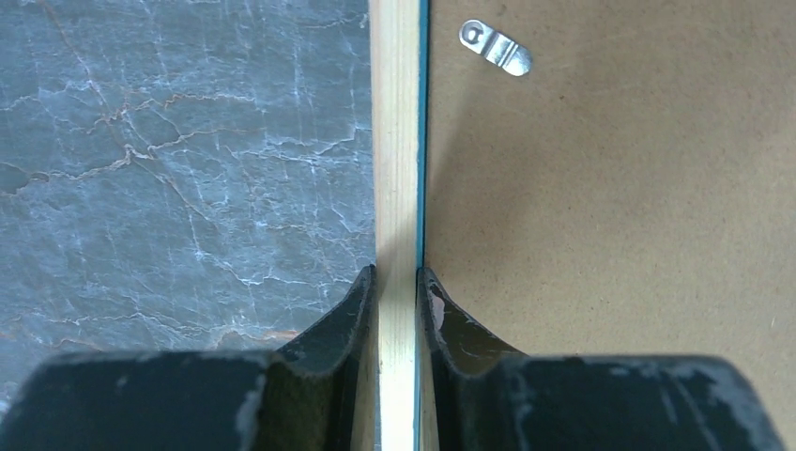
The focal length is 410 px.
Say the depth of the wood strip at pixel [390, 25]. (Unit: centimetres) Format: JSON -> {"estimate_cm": 13.1}
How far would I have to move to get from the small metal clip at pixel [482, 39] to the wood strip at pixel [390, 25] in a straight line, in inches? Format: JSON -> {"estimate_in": 1.2}
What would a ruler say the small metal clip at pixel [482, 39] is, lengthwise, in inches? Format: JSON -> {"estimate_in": 1.0}
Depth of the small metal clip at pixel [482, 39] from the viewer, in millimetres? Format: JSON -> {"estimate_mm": 128}
